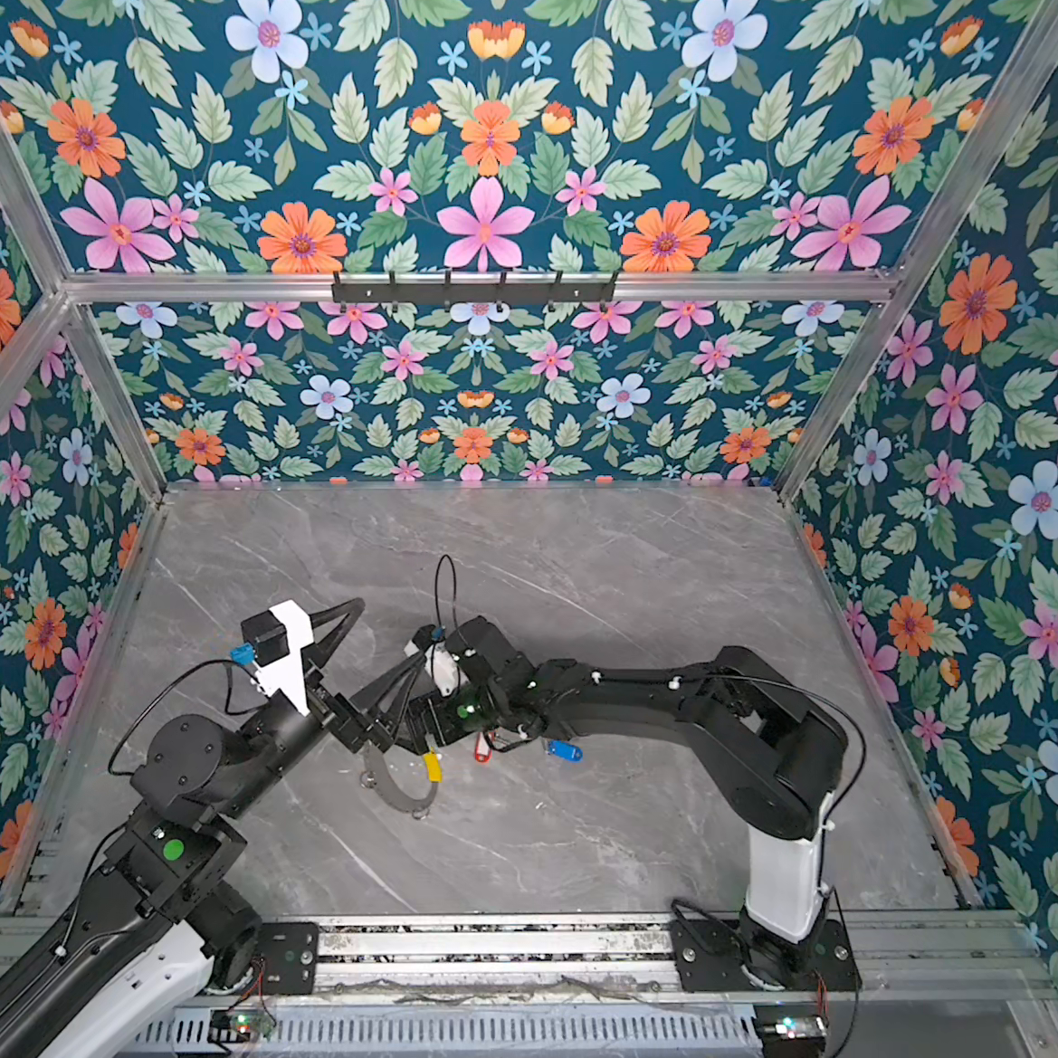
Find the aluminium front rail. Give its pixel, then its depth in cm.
(549, 956), 76.6 cm
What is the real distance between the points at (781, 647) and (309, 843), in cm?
74.8
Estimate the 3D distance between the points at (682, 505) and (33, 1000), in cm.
111.3
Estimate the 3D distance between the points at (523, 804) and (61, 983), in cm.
55.5
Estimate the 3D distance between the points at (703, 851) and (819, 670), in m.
0.361
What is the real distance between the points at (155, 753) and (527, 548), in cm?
77.1
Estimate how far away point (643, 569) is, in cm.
111.0
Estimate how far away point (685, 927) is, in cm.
76.9
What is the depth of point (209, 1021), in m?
0.723
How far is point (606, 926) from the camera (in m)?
0.785
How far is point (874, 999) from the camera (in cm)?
73.1
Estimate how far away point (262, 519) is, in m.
1.189
